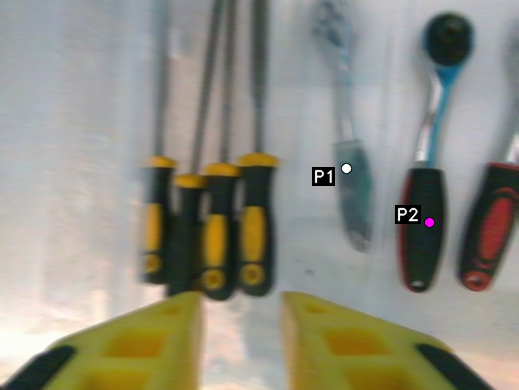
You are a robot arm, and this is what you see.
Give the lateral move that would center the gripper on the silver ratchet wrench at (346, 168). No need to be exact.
right by 6cm

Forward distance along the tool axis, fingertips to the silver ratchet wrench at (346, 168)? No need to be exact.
11cm

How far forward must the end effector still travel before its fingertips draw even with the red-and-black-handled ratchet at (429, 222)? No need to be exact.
9cm

